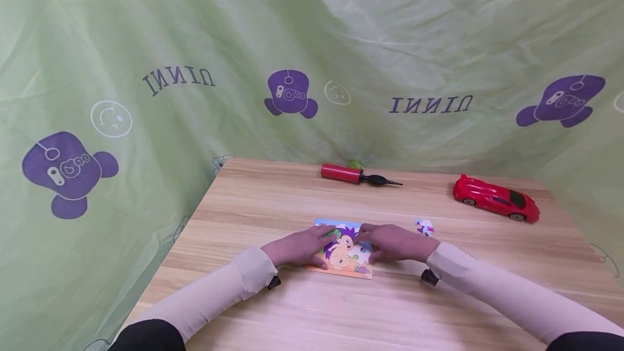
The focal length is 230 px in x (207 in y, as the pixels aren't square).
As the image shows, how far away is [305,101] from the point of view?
57.1 centimetres

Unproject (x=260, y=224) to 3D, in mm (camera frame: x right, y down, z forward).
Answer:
(-140, 144, 609)

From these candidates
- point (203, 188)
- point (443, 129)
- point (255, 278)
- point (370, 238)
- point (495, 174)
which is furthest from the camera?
point (203, 188)

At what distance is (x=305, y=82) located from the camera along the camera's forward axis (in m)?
0.539

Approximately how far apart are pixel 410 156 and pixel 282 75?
425mm

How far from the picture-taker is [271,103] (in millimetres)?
572

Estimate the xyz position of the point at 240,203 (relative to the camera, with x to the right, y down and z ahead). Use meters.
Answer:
(-0.210, 0.089, 0.660)

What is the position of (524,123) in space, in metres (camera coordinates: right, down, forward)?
(0.515, -0.142, 0.550)

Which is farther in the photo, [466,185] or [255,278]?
[466,185]

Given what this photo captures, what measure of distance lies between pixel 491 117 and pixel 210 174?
2.747 ft

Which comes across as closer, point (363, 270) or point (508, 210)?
point (363, 270)

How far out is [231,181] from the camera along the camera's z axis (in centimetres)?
71.4

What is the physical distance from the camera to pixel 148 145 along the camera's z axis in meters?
0.503

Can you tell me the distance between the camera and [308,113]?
1.964 ft

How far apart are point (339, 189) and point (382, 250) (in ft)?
0.822

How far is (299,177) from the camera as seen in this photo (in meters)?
0.729

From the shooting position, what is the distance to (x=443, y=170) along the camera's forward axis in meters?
0.701

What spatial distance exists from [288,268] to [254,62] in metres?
0.525

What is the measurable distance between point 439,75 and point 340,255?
480mm

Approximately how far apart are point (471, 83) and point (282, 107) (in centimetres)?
42.4

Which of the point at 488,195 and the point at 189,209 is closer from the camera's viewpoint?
the point at 488,195

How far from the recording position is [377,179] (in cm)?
68.4

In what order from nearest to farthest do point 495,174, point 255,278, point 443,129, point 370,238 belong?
point 255,278 → point 370,238 → point 443,129 → point 495,174
